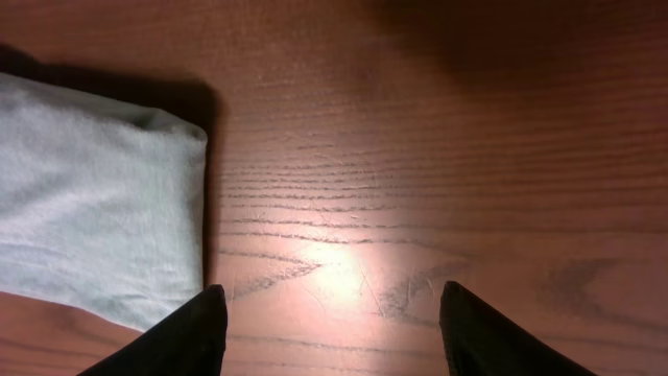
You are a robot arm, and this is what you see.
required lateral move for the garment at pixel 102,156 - left
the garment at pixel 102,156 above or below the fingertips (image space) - above
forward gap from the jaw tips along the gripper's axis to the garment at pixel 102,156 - 8.7 centimetres
